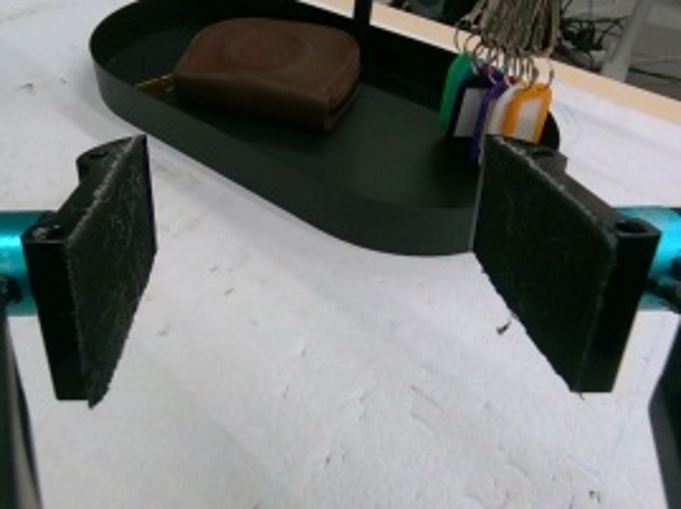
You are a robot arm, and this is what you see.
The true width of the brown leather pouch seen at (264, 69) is 107 millimetres.
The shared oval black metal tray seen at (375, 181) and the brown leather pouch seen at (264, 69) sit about 95 millimetres from each other.
